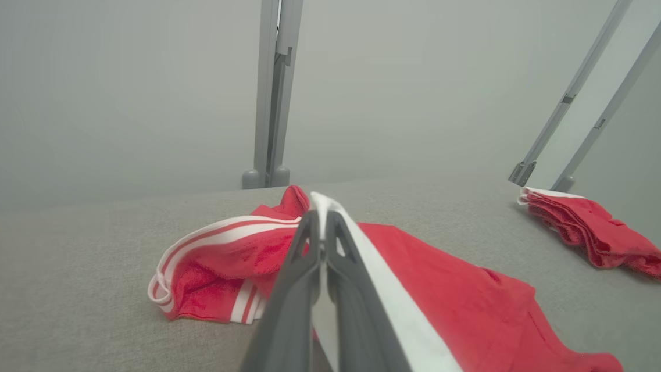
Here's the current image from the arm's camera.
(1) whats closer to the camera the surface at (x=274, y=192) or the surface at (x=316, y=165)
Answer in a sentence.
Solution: Between the surface at (x=274, y=192) and the surface at (x=316, y=165), the one more in the foreground is the surface at (x=274, y=192).
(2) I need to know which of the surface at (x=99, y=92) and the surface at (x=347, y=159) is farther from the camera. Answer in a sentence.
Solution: When the surface at (x=99, y=92) and the surface at (x=347, y=159) are compared by camera distance, the farther is the surface at (x=347, y=159).
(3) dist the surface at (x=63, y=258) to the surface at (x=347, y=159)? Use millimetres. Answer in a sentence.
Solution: The Euclidean distance from the surface at (x=63, y=258) to the surface at (x=347, y=159) measures 601 mm.
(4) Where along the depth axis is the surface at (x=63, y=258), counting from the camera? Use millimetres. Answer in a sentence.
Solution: From the viewpoint of this photo, the surface at (x=63, y=258) is 225 mm away.
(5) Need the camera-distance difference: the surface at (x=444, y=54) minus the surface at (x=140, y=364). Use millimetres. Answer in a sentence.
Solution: Along the viewing axis, the surface at (x=444, y=54) lies beyond the surface at (x=140, y=364) by 512 mm.
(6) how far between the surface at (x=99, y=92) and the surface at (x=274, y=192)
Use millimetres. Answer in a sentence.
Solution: As the crow flies, the surface at (x=99, y=92) to the surface at (x=274, y=192) is 352 mm.
